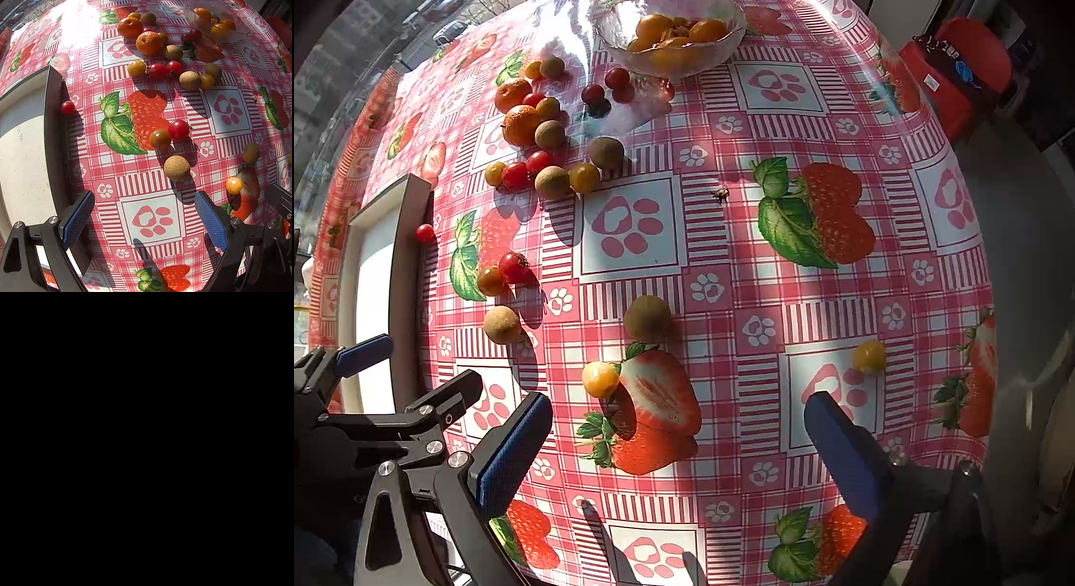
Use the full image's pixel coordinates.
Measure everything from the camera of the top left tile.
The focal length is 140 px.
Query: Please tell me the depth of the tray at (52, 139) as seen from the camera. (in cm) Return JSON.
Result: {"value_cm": 13.1}
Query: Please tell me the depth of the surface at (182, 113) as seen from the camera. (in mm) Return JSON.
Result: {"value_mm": 156}
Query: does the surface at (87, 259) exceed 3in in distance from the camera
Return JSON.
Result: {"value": true}
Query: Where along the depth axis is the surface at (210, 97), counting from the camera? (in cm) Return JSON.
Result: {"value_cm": 15.8}
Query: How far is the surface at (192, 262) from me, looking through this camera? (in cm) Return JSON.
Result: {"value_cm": 13.6}
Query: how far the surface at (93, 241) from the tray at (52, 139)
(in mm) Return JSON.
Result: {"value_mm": 139}
